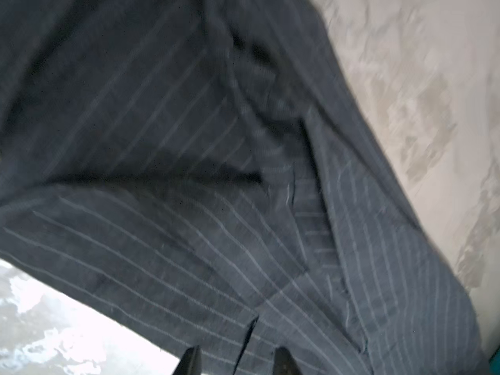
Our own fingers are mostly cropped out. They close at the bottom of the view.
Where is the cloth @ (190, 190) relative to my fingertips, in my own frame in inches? 1.0 to the left; 1.1 up; 3.3 forward
